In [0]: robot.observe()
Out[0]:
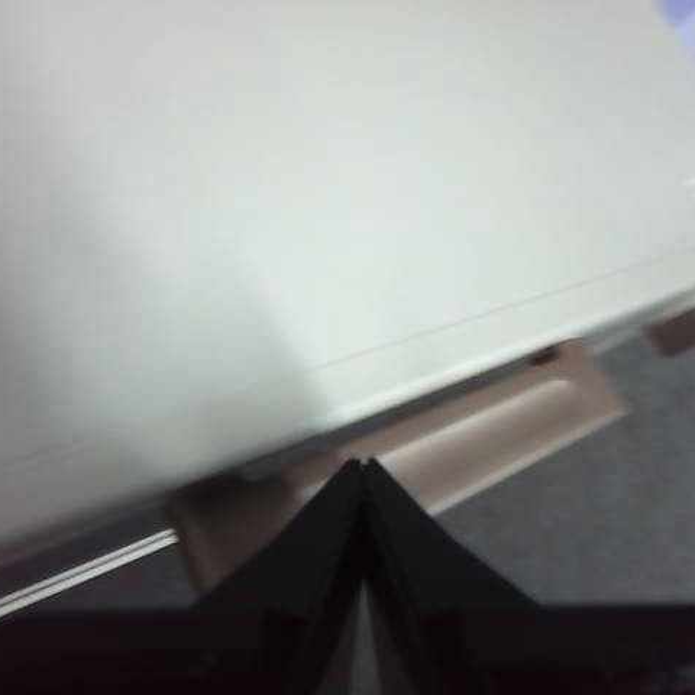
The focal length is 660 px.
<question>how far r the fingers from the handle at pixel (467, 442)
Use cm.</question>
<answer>~5.4 cm</answer>
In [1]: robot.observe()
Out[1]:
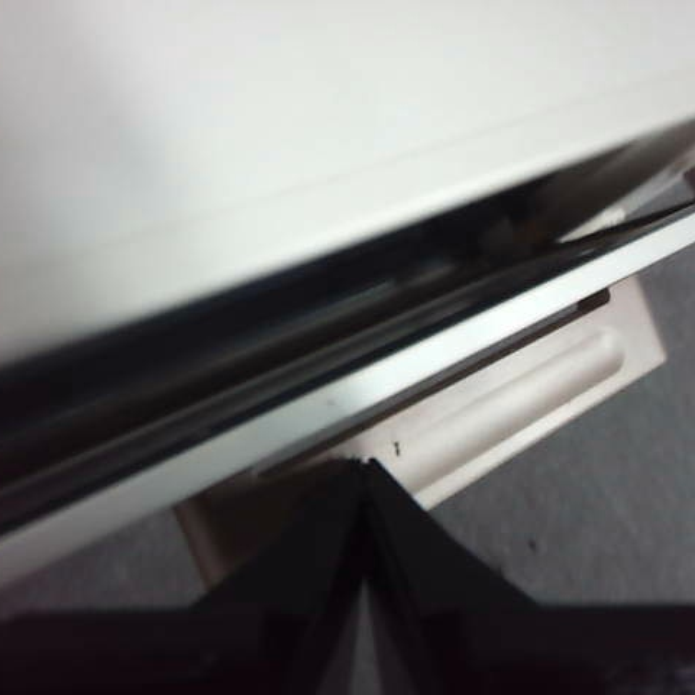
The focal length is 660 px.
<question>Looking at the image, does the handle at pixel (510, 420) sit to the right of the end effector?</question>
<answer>yes</answer>
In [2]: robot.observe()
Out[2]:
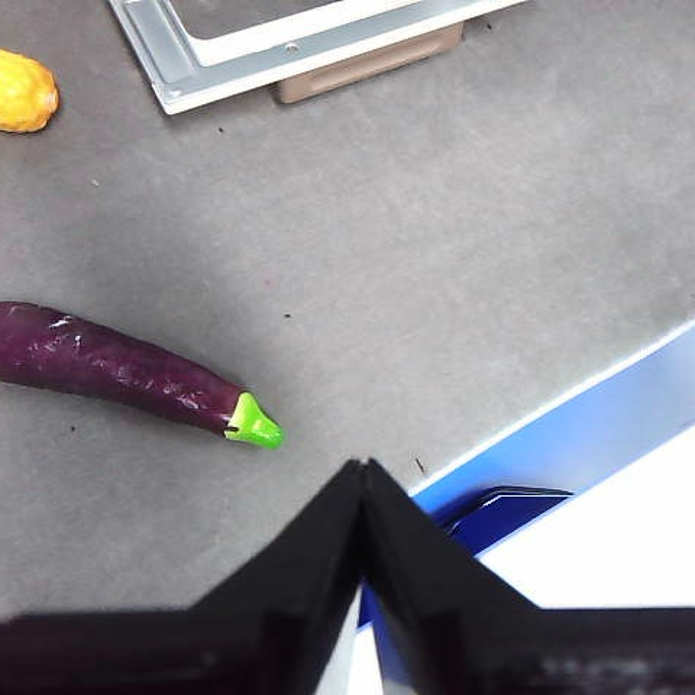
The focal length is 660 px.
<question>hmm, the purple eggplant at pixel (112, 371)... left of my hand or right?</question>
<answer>left</answer>
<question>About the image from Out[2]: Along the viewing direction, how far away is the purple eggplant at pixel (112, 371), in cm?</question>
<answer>~32.1 cm</answer>
